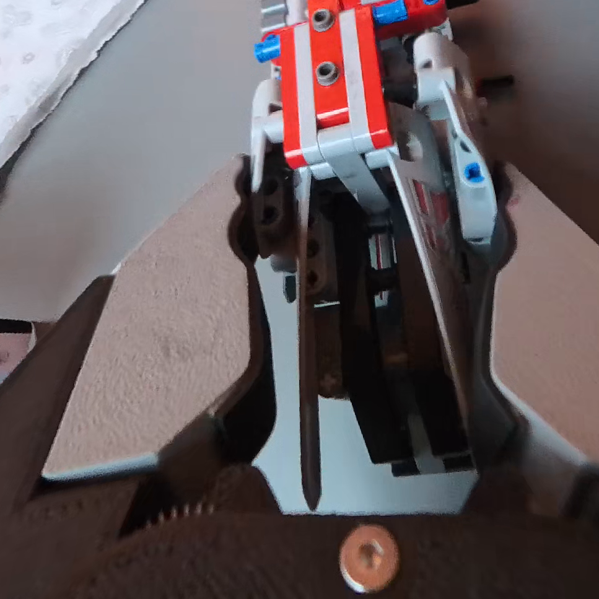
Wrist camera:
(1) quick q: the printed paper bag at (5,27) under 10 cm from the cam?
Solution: no
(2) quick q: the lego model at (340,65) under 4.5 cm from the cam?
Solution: no
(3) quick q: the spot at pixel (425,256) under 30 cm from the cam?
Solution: yes
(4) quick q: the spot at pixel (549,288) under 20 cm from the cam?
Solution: yes
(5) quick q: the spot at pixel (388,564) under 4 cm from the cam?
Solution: no
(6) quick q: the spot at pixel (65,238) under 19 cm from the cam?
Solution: no
